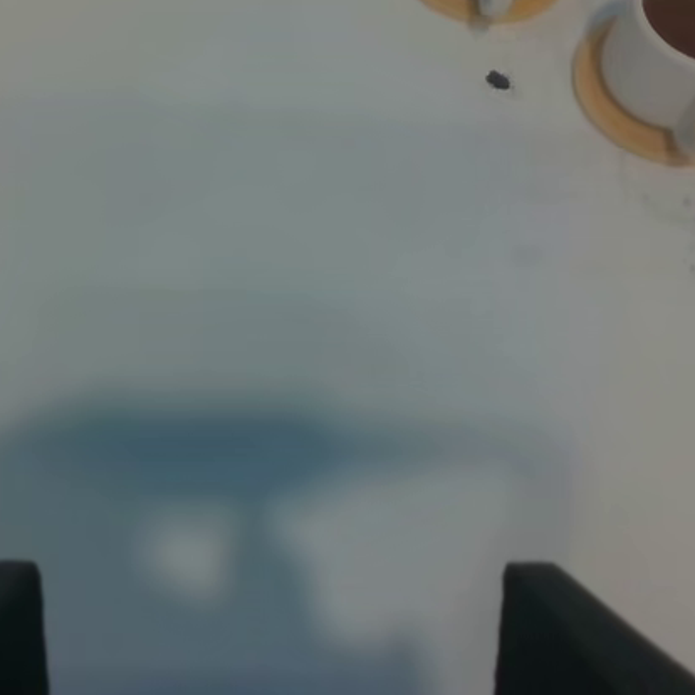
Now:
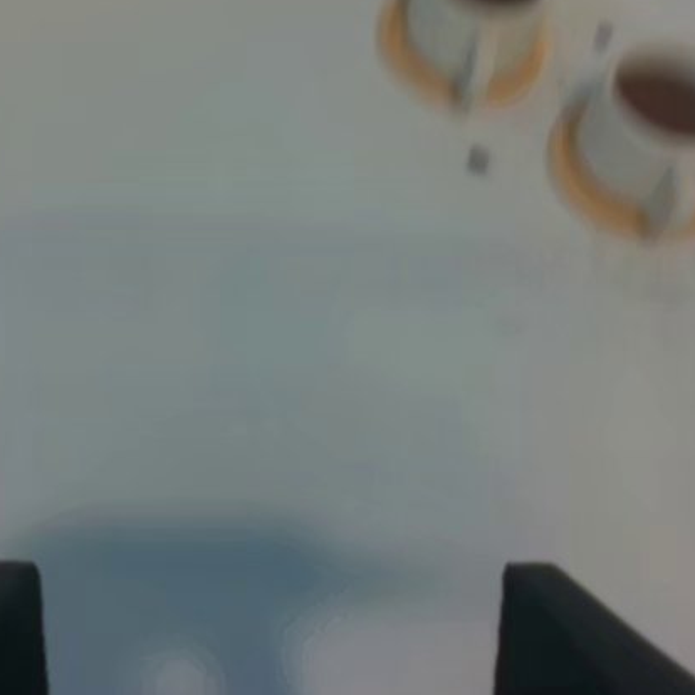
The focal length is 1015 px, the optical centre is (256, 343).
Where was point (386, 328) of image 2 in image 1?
[400, 260]
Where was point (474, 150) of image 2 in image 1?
[493, 65]
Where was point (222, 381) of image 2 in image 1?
[229, 316]
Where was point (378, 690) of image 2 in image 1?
[388, 632]
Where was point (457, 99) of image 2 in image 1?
[476, 14]
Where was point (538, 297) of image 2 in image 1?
[558, 228]
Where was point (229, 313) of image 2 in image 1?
[235, 244]
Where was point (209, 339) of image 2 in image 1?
[215, 272]
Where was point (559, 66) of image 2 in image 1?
out of view
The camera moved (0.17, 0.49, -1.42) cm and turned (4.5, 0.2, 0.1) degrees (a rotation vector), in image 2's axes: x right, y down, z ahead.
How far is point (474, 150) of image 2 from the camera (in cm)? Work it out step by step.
Same point in image 1: (493, 65)
Lens distortion: small
Without the rotation = (493, 65) rotated by (-4.5, -0.2, -0.1) degrees = (485, 149)
Parallax in x = 485 - 474 = 11 px
Pixels from centre = 485 - 256 = 229 px
Depth = (focal length · move right - pixels from centre · move ahead) / parallax = (1015 · 0.17 - 229 · (-1.42)) / 11 = (172.55 - (-325.18)) / 11 = 497.73 / 11 = 45.2 cm
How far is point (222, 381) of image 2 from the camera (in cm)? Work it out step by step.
Same point in image 1: (229, 316)
Lens distortion: small
Without the rotation = (229, 316) rotated by (-4.5, -0.2, -0.1) degrees = (225, 396)
Parallax in y = 396 - 381 = 15 px
Pixels from centre = 396 - 343 = 53 px
Depth = (focal length · move down - pixels from centre · move ahead) / parallax = (1015 · 0.49 - 53 · (-1.42)) / 15 = (497.35 - (-75.26)) / 15 = 572.61 / 15 = 38.2 cm
